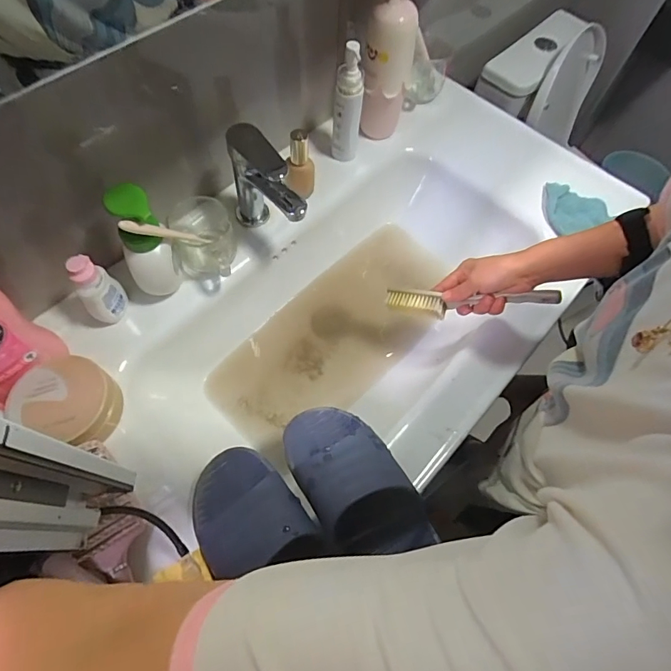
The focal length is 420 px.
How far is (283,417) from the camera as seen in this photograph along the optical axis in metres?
0.639

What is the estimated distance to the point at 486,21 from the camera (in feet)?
3.430

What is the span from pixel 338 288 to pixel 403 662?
0.667 metres

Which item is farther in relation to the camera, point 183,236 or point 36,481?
point 183,236

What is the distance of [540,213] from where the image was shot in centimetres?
70.0

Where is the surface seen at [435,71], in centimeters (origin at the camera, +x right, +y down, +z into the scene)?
(17.6, -46.7, 74.8)

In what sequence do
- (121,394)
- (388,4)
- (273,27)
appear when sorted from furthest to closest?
(273,27) → (388,4) → (121,394)

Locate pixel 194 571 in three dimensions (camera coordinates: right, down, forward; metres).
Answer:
(-0.140, 0.234, 0.420)

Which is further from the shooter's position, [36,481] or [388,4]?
[388,4]

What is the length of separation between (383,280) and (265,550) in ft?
1.678

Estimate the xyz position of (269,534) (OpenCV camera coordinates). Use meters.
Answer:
(-0.062, 0.187, 0.396)

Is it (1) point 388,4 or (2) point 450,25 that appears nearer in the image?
(1) point 388,4

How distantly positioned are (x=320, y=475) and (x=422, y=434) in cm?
15.6

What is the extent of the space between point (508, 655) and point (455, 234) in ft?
2.353

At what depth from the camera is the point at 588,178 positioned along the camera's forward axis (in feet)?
2.334

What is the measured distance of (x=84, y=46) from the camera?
612mm

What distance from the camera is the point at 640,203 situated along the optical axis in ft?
2.272

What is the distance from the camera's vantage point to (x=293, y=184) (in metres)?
0.644

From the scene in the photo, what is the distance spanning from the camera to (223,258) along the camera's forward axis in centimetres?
54.4

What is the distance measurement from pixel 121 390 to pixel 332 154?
0.510 metres

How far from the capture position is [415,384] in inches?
24.00

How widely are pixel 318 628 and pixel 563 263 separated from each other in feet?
1.504

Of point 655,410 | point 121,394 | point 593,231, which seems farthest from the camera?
point 121,394
